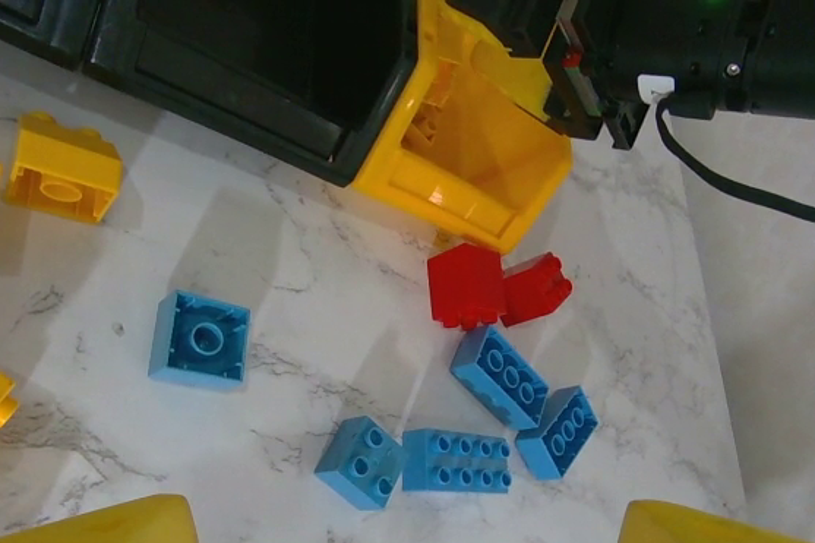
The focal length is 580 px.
toward the small blue brick at pixel column 547, row 447, the camera-relative depth direction for the small yellow lego at pixel column 68, row 169: farther
To line up with the gripper, the small yellow lego at pixel column 68, row 169 must be moved to the right in this image.
On the horizontal axis of the image, the gripper is positioned relative to the small blue brick at pixel column 547, row 447 on the left.
The way the small blue brick at pixel column 547, row 447 must go, vertically in the frame, to land at the small yellow lego at pixel column 68, row 169 is up.
